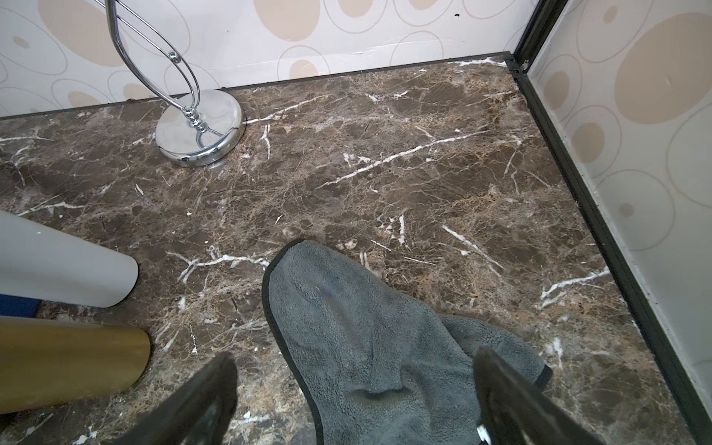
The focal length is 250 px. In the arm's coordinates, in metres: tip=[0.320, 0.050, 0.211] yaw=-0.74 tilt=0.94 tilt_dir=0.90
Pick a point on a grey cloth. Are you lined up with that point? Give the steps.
Grey cloth: at (346, 308)
Where the gripper would land if it went straight down: (370, 359)
Offset right in the image ≈ -0.026 m
Offset up in the image ≈ 0.048 m
Image right, in the arm's axes = (cos(yaw), sin(yaw)) = (cos(-0.74), sin(-0.74)) = (0.738, -0.674)
Image up, in the arm's axes = (-sin(yaw), cos(yaw)) = (0.674, 0.738)
Move = offset right × image right + offset up × image up = -0.026 × (0.738, -0.674) + 0.048 × (0.674, 0.738) = (0.013, 0.053) m
Target = tip + move = (0.320, 0.050) + (0.013, 0.053) = (0.333, 0.103) m
Distance to move = √(0.013² + 0.053²) = 0.055 m
Lined up (within 0.02 m)? 0.055 ≥ 0.02, so no
